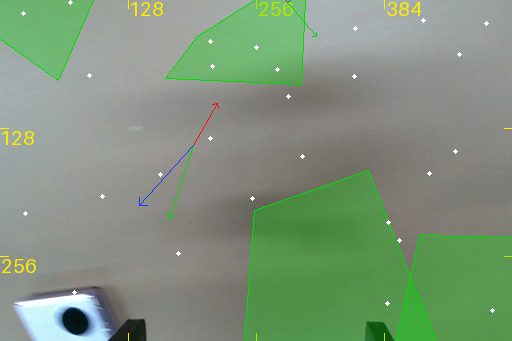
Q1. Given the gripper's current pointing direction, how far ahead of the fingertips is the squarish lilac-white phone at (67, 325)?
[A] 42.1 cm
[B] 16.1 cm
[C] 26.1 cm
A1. B

